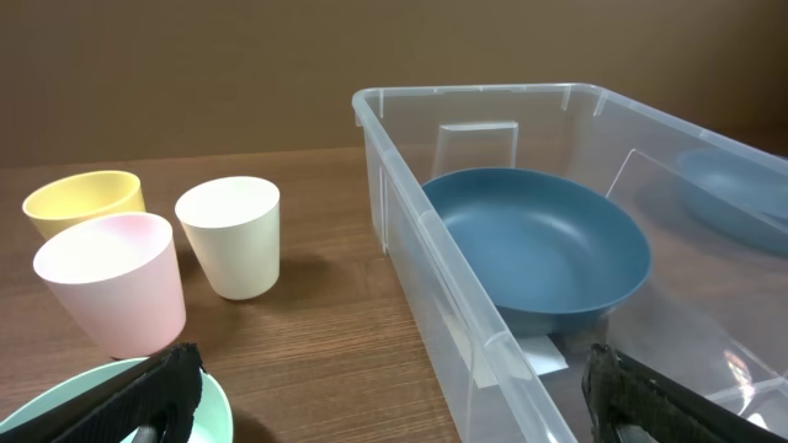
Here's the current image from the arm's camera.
Coming at the pink cup from the side nearest the gripper: is that from the left or right in the image?
=> right
If the camera turned toward the green bowl at <209, 423> and badly overshot, from which edge of the view would the green bowl at <209, 423> leave, left or right?
=> right
If the gripper is at the image centre, which way, left or right, must it move in the image to get away from the pink cup?
=> right
